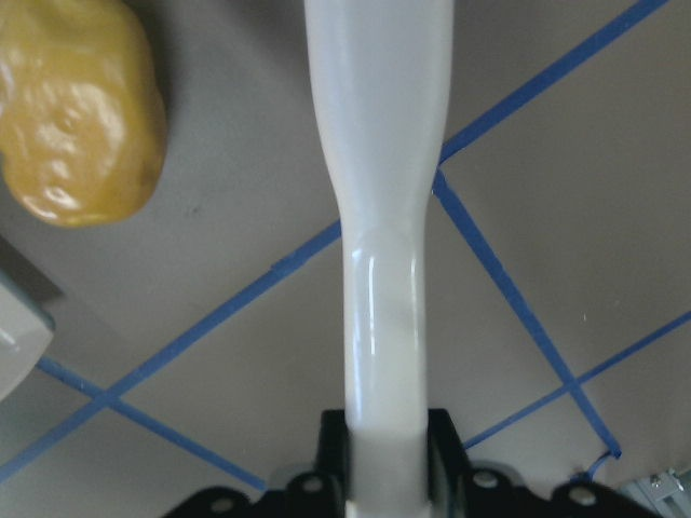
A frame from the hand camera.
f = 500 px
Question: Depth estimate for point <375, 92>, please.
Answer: 5.0 inches

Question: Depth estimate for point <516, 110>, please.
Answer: 10.2 inches

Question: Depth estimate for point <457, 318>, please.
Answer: 13.1 inches

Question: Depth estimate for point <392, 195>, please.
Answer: 5.2 inches

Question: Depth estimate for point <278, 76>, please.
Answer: 8.9 inches

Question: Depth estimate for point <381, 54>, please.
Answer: 4.9 inches

